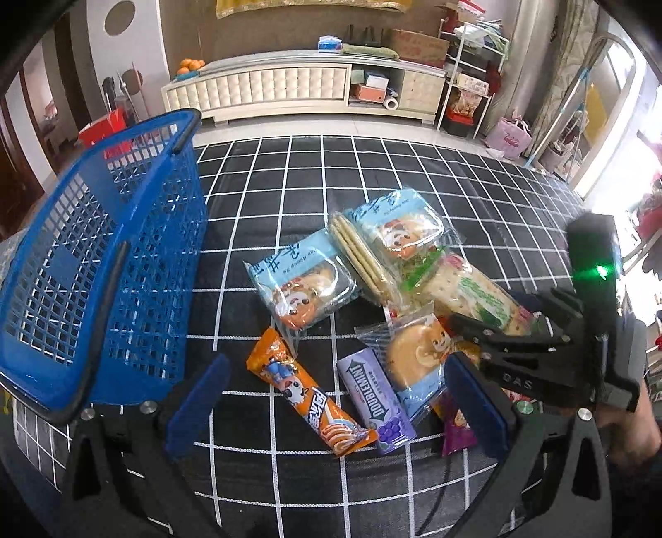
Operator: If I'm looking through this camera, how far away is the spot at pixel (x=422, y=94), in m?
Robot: The depth is 1.205 meters.
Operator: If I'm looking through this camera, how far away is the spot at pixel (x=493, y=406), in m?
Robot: The depth is 0.065 meters.
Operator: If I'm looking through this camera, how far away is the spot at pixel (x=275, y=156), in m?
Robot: The depth is 0.341 meters.
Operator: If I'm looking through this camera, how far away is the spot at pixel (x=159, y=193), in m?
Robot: The depth is 0.130 meters.
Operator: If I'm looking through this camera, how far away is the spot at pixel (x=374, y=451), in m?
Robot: The depth is 0.157 meters.
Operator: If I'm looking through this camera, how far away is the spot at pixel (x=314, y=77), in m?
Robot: The depth is 1.099 meters.
